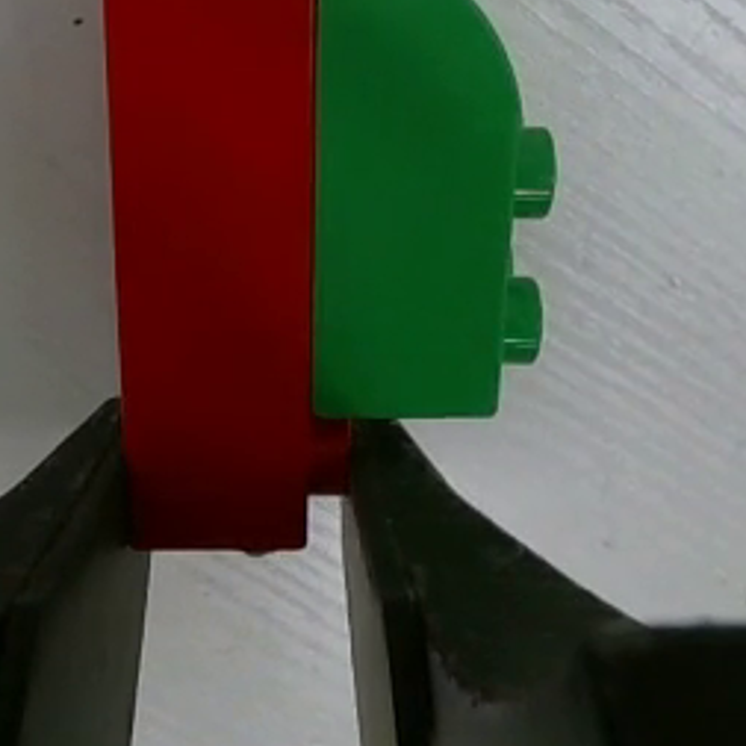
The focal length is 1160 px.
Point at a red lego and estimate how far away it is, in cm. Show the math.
Position in the image: (204, 1)
Opposite edges: (117, 242), (311, 233)
Size in the image = sqrt((311 - 117)**2 + (242 - 233)**2) = 194 px
Real size ~ 1.9 cm
Distance from the camera = focal length * real size / size in the image = 1160 * 1.9 / 194 = 11.4 cm
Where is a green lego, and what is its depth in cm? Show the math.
Position in the image: (434, 163)
Opposite edges: (318, 175), (554, 177)
Size in the image = sqrt((554 - 318)**2 + (177 - 175)**2) = 236 px
Real size ~ 2.4 cm
Distance from the camera = focal length * real size / size in the image = 1160 * 2.4 / 236 = 11.8 cm
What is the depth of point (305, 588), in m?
0.16
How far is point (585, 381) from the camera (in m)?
0.15
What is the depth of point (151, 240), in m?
0.11
